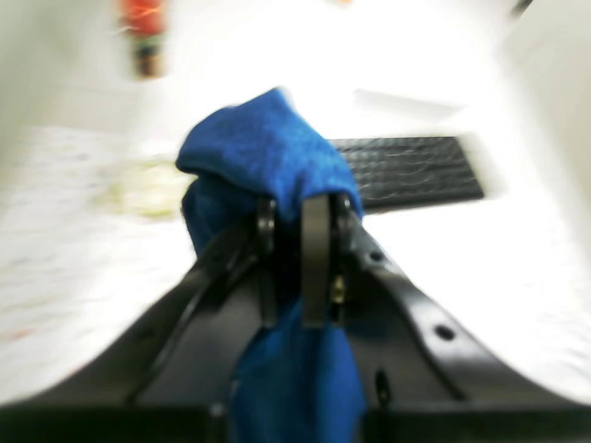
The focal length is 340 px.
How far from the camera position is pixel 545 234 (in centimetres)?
54.0

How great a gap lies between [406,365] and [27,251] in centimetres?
41.8

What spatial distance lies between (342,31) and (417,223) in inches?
18.33

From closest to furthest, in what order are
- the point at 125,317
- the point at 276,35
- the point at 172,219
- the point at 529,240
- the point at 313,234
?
the point at 313,234
the point at 125,317
the point at 172,219
the point at 529,240
the point at 276,35

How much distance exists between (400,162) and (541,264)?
0.27 meters

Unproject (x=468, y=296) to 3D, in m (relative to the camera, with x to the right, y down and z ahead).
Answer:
(0.235, 0.103, 0.450)

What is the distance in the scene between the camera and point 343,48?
675 millimetres

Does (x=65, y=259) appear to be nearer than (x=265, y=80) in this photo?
Yes

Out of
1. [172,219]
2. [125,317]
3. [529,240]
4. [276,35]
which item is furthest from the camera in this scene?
[276,35]

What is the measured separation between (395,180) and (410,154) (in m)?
0.07

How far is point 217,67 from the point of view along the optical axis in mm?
572

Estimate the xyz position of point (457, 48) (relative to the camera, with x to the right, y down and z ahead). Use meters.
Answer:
(0.371, -0.395, 0.759)

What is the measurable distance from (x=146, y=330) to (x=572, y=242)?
0.68 m

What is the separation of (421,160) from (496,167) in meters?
0.15

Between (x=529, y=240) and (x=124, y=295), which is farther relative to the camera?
(x=529, y=240)

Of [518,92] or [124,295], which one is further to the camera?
[518,92]

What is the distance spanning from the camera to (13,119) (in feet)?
1.42

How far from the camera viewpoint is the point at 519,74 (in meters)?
0.74

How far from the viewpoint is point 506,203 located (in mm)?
559

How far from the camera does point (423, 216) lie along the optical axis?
0.51 m

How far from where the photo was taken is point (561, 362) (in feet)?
1.41

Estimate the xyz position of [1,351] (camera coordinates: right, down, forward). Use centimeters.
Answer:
(-26.5, 11.8, 30.0)

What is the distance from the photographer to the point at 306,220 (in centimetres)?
10.1
